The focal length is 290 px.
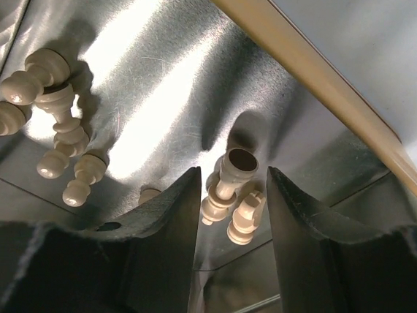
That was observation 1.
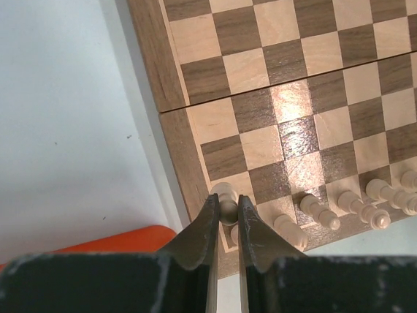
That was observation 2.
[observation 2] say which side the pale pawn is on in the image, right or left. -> Right
